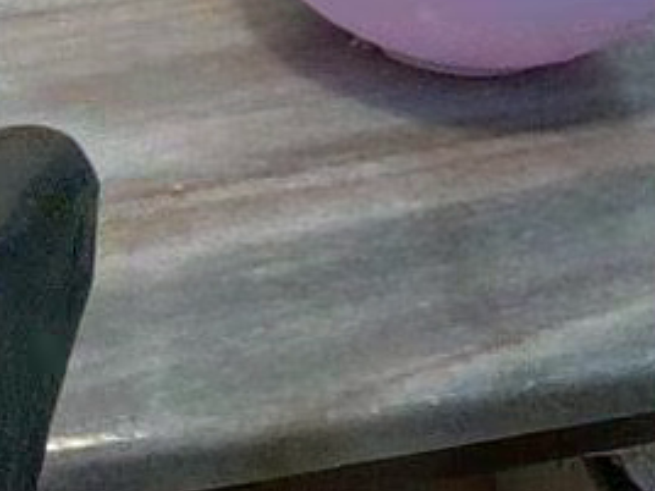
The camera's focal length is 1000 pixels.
Where along the depth axis is the spot at pixel (622, 101), counting from the camera? (Unit: millimetres) 247 millimeters.
What's the length of the vector from the spot at pixel (216, 18) to the spot at pixel (399, 348)? (Unit: millimetres) 122 millimeters.
Based on this photo, what's the distance between the spot at pixel (69, 301) and the spot at pixel (524, 335)? (Unit: millimetres) 110 millimeters.
